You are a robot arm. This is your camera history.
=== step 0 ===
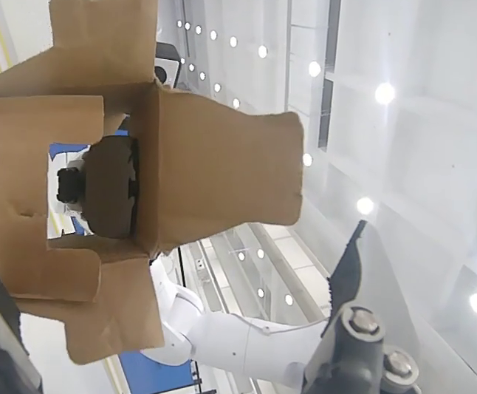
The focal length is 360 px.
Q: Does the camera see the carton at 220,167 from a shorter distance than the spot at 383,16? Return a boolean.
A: True
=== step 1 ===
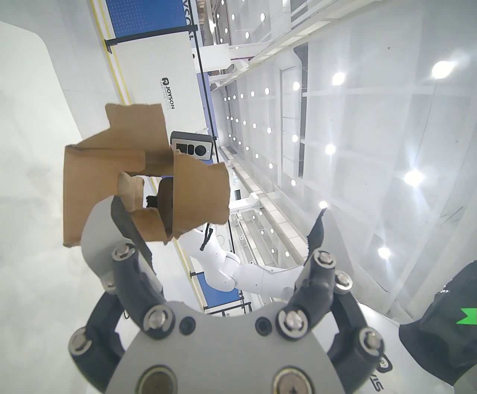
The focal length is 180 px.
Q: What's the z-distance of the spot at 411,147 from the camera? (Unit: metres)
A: 3.14
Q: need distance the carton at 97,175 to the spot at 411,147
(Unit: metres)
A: 4.78
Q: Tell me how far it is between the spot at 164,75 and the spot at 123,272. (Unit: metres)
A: 3.07
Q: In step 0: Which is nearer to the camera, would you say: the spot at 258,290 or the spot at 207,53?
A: spot at 258,290
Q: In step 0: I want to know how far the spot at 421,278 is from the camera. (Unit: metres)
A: 5.18
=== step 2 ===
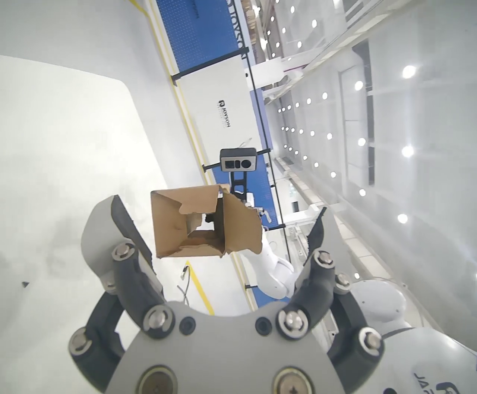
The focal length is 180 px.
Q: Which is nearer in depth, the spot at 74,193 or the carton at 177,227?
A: carton at 177,227
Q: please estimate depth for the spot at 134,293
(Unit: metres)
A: 0.07
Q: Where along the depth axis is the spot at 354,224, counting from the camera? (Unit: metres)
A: 5.73
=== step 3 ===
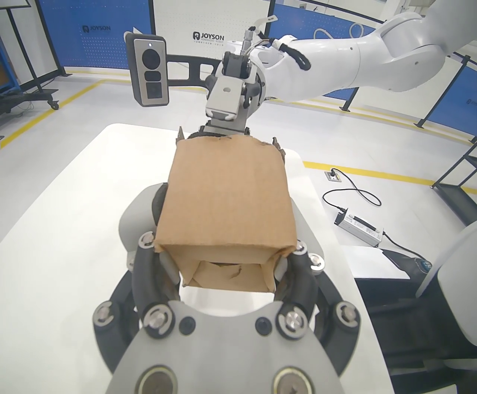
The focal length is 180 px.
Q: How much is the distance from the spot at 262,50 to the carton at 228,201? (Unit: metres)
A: 0.24
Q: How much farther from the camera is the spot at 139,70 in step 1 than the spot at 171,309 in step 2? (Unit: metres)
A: 2.30
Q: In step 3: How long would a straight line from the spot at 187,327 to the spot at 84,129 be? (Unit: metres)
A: 2.13
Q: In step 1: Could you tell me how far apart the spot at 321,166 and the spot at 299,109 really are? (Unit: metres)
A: 1.85
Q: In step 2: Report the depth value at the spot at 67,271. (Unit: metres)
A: 0.25
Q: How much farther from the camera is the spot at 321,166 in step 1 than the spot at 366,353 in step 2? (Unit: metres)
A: 5.00
